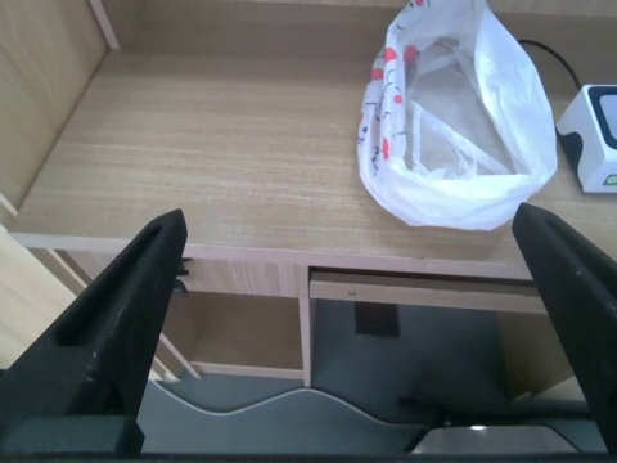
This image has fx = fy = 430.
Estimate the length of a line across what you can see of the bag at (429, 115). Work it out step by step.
True span: about 19.8 cm
Edges: (361, 115), (552, 115)
Apparent span = 552 - 361 = 191 px
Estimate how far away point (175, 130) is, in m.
0.511
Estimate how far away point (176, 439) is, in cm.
95.5
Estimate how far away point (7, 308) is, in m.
0.648
